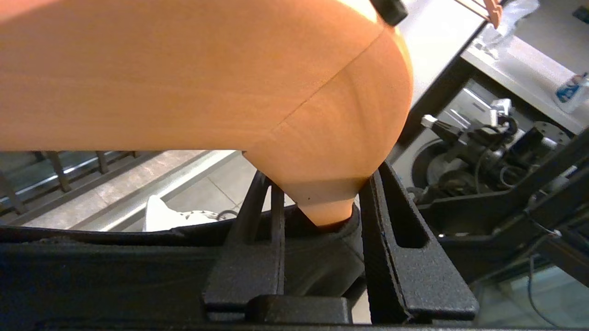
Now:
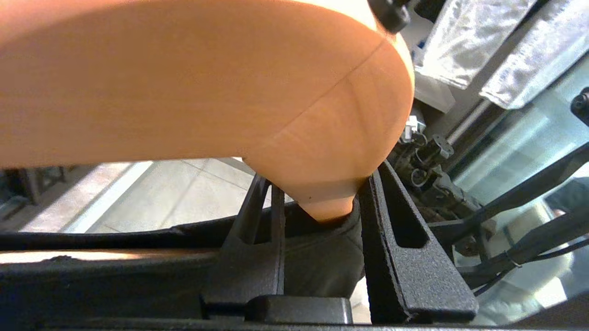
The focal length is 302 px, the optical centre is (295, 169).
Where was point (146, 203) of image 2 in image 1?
[244, 170]
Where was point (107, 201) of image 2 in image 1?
[214, 157]
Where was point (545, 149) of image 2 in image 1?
out of view
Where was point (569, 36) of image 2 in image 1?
out of view
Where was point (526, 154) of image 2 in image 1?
out of view
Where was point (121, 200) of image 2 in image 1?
[225, 161]
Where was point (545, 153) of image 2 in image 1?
out of view
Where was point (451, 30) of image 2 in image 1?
out of view
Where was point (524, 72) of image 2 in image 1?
out of view
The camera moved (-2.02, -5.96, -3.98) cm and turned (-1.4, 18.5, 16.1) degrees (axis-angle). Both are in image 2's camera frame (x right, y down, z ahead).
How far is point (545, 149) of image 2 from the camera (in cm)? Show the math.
In image 1: out of view, so can't triangulate
Depth by eye ≈ 131.2 cm
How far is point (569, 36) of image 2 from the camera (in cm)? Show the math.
In image 1: out of view, so can't triangulate
Depth by eye ≈ 70.5 cm
